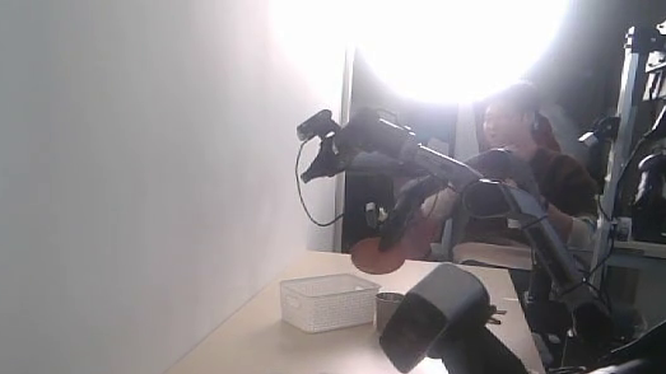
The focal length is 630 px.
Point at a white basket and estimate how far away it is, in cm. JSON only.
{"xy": [318, 304], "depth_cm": 119.9}
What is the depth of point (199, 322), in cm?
115.1
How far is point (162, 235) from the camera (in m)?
0.961
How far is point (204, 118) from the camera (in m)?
1.058
